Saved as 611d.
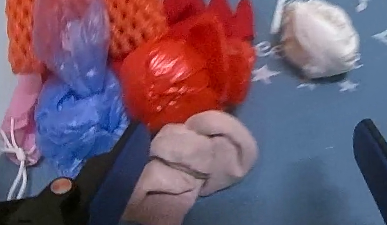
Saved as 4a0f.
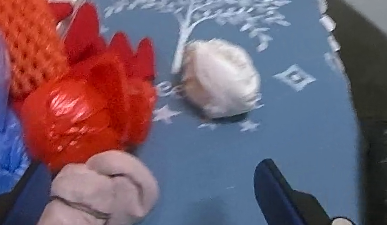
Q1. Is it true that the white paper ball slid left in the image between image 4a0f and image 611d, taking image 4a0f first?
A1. no

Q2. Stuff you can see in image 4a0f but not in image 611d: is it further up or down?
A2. up

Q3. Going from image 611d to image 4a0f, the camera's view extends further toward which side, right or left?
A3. right

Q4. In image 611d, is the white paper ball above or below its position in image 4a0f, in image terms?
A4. above

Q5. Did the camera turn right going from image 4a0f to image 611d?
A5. no

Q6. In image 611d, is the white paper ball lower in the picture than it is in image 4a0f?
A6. no

